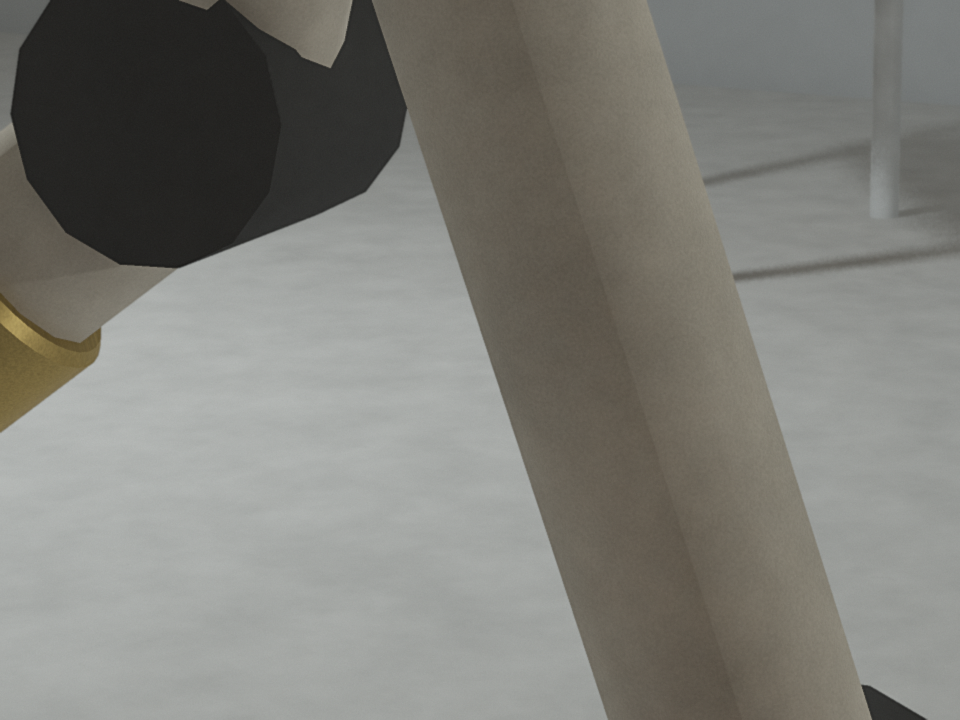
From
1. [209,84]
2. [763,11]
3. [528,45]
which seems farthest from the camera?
[763,11]

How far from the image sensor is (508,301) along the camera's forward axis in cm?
46.5

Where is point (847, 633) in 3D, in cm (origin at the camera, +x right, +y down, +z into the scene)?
(17.6, 13.1, 104.2)

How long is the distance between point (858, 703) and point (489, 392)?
3.383 feet

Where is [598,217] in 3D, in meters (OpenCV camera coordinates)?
(0.025, -0.030, 0.455)

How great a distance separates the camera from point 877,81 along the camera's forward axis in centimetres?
213.4

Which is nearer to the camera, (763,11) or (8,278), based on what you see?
(8,278)

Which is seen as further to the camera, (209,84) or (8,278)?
(8,278)

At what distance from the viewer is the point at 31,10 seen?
14.842 ft

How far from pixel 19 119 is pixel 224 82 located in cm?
5.9

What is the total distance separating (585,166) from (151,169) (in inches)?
5.18

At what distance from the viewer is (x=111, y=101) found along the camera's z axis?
53.5 cm

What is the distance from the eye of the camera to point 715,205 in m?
2.259

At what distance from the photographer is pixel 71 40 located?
1.756 feet

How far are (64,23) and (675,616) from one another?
0.211 metres

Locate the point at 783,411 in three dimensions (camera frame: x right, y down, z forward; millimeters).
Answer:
(202, 34, 1445)

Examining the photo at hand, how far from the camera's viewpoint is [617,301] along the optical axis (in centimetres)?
45.6

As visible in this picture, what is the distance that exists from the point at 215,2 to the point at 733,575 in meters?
0.184

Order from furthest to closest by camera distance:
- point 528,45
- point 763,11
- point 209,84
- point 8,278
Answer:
point 763,11 → point 8,278 → point 209,84 → point 528,45

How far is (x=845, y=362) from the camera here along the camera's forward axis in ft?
5.171

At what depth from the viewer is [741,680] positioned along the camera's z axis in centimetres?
46.6
